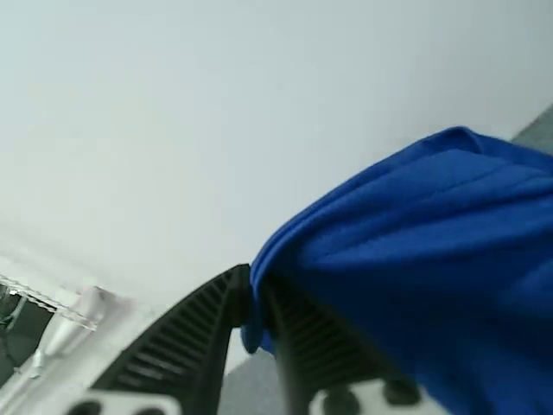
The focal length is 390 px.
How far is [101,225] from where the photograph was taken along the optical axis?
0.50 m

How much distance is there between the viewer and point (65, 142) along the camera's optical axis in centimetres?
45.6

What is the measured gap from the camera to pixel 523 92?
49.0cm

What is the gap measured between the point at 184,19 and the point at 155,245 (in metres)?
0.28

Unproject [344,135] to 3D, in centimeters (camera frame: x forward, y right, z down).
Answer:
(47.9, 8.6, -9.0)

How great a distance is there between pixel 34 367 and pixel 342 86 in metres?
0.59

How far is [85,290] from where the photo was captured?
0.55m

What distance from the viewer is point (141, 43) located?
1.375 feet

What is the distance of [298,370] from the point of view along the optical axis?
86 mm

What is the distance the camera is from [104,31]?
1.349 feet

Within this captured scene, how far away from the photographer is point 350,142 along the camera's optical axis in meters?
0.48

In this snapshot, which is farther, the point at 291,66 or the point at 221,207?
the point at 221,207

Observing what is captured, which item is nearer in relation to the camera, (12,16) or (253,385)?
(12,16)

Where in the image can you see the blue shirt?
(415, 234)

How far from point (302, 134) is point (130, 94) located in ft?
0.66

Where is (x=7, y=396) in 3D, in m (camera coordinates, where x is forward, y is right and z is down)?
(0.602, -0.417, 0.293)

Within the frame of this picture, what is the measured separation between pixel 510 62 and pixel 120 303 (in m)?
0.60
